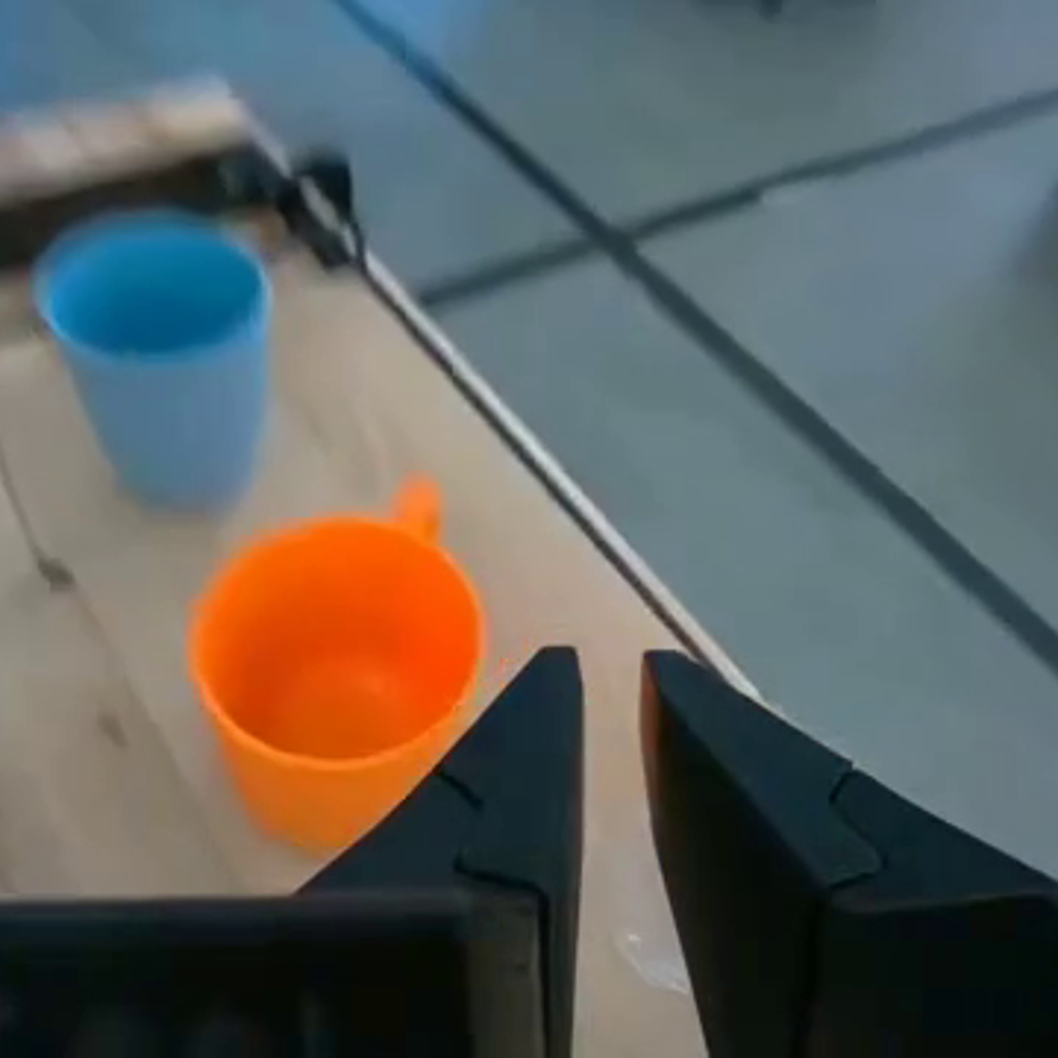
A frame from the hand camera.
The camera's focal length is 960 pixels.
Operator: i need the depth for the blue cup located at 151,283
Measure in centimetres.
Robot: About 37.2 cm
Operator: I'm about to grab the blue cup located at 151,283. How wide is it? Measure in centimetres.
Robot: About 6.7 cm
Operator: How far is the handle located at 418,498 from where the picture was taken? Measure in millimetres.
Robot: About 335 mm
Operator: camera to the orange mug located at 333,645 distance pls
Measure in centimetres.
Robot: About 34.6 cm
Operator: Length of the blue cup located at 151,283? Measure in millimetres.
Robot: About 115 mm
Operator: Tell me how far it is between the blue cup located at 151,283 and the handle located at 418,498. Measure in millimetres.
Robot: About 144 mm
